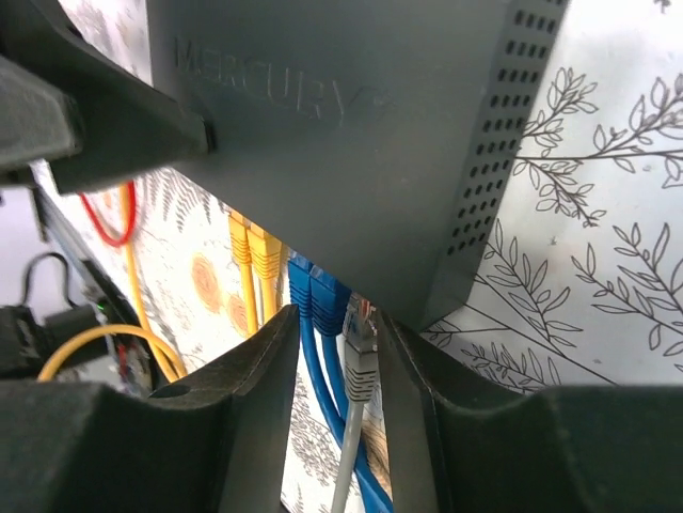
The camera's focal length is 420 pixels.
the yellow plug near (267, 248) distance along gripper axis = 3.3 cm
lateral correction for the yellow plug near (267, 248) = left
